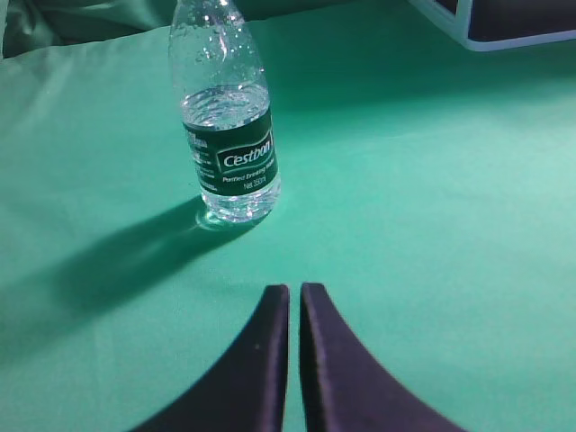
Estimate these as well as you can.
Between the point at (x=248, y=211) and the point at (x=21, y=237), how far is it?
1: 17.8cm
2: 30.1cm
1
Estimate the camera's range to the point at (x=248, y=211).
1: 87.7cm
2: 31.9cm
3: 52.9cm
2
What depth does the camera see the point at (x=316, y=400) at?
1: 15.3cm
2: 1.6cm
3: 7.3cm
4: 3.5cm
3
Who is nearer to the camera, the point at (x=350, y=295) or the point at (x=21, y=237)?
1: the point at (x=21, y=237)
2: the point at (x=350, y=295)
2
